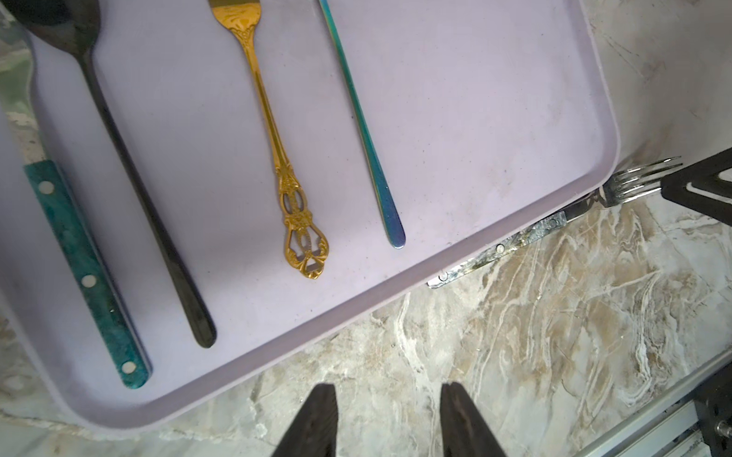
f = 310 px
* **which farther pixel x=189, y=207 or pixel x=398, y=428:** pixel x=398, y=428
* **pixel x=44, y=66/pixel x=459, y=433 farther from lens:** pixel x=44, y=66
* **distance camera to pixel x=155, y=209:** 180 millimetres
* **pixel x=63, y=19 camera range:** 155 millimetres
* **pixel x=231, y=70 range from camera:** 182 millimetres
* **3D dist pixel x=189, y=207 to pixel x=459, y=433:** 172 millimetres
